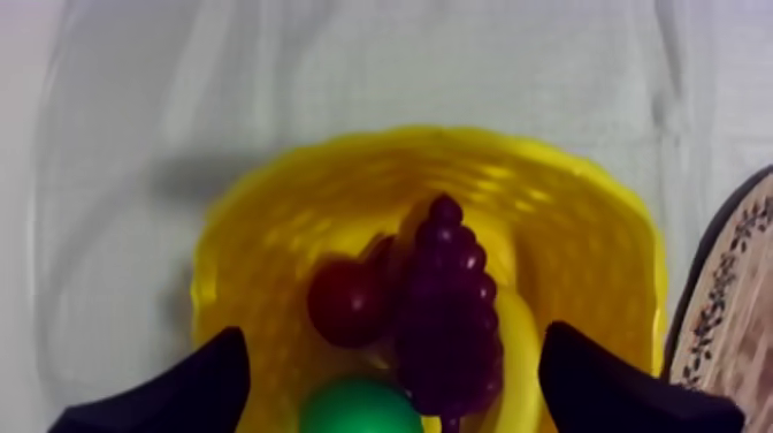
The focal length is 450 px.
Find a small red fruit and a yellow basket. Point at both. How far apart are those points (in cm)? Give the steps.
Small red fruit: at (345, 302), depth ≈ 21.6 cm
Yellow basket: at (575, 219), depth ≈ 19.4 cm
Difference across the image ≈ 11.5 cm
Depth difference = 21.6 − 19.4 = 2.2 cm
Straight-line distance = √(difference across the image² + depth difference²) = √(11.5² + 2.2²) = 11.7 cm
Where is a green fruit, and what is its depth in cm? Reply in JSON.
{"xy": [359, 410], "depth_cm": 20.4}
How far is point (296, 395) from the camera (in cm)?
22.3
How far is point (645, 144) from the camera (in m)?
0.258
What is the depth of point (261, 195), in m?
0.176
